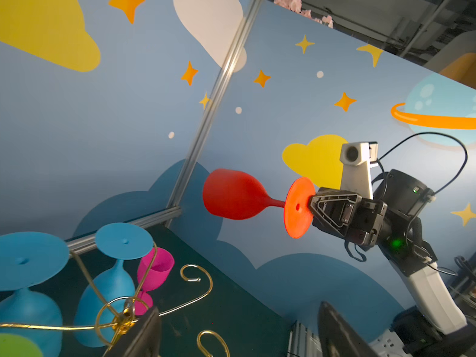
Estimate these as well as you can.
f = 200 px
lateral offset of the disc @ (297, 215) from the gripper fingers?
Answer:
That's 7.9 centimetres to the right.
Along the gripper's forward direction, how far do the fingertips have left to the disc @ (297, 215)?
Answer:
16.0 centimetres in the pointing direction.
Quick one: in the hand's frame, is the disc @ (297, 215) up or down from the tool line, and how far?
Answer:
You'd move 4.8 centimetres down.
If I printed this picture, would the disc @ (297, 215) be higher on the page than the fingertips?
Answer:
Yes.
